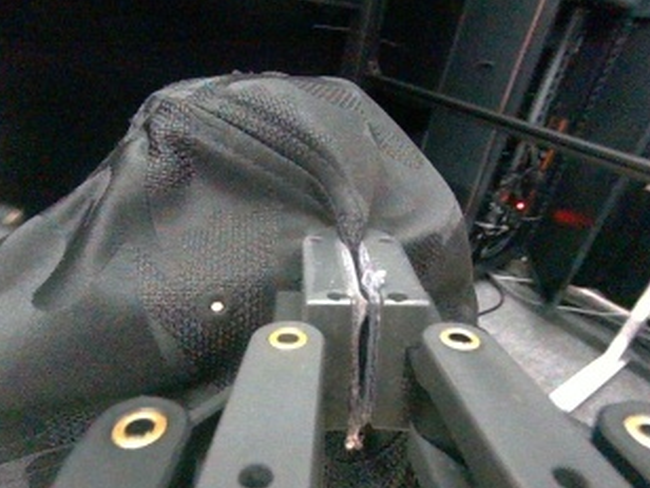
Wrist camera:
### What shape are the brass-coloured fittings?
They are round rings with a hole in the middle.

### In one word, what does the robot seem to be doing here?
Gripping

### Camera distance of the spot at (203,256)? Use a full sentence.
The range from the camera to the spot at (203,256) is 12.1 cm.

### Depth difference? the spot at pixel (431,32) vs. the spot at pixel (317,193). Use a full sentence.
The depth gap between the spot at pixel (317,193) and the farther spot at pixel (431,32) is 135.0 cm.

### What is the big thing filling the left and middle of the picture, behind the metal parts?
It is a piece of dark fabric with patches of textured pattern, possibly a garment.

### The spot at pixel (72,74) and the spot at pixel (625,290): which of them is farther from the lens? Use a full sentence.
Between the spot at pixel (72,74) and the spot at pixel (625,290), the greater distance from the camera belongs to the spot at pixel (625,290).

